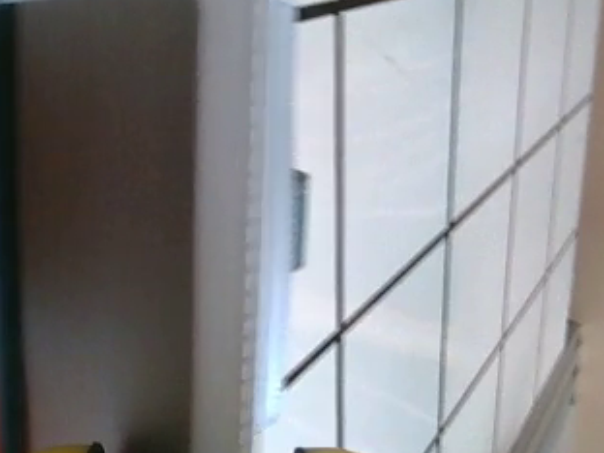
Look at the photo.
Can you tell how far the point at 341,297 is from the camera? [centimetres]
24.3cm

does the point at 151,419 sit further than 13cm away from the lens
no

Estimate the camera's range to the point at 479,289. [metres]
0.383m

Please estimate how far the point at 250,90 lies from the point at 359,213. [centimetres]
17.5cm

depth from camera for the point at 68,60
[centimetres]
9.1cm

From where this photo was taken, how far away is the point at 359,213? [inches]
9.7in

